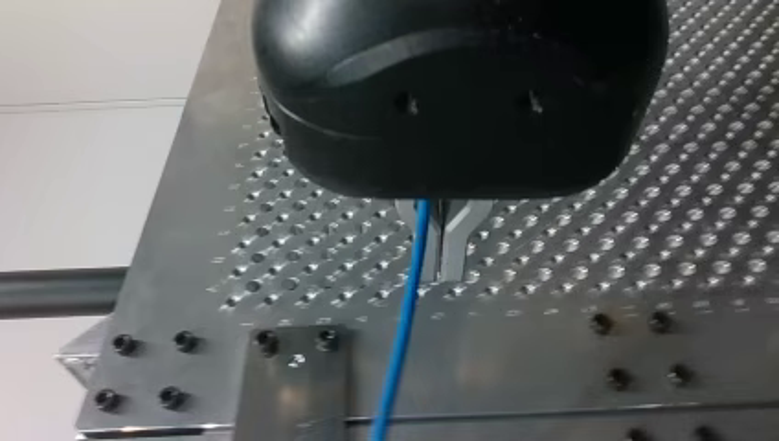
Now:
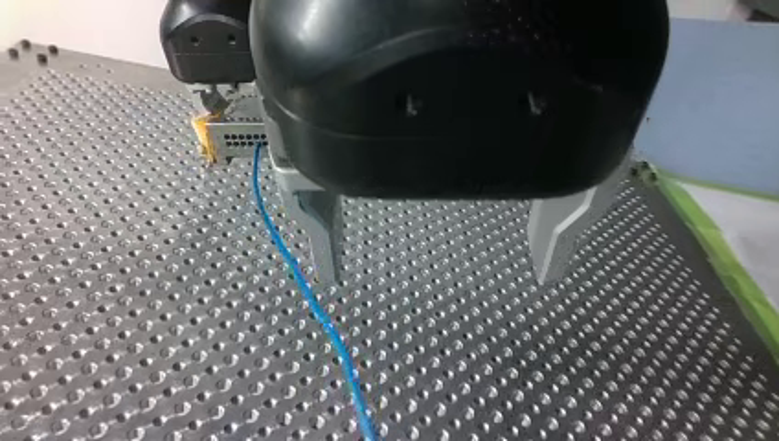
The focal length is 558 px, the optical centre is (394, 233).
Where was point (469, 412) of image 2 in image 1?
out of view
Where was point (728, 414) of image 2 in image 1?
out of view
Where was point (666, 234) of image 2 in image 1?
out of view
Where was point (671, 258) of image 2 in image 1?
out of view
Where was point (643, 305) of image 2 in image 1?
out of view
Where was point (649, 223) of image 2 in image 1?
out of view
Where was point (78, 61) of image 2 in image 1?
out of view
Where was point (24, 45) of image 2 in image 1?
out of view
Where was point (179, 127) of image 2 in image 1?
out of view
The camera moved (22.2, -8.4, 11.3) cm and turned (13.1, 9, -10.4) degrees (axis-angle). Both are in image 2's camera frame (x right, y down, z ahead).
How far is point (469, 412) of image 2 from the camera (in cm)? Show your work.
In image 1: out of view, so can't triangulate
Depth ≈ 38.3 cm
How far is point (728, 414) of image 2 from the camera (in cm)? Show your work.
In image 1: out of view, so can't triangulate
Depth ≈ 43.5 cm
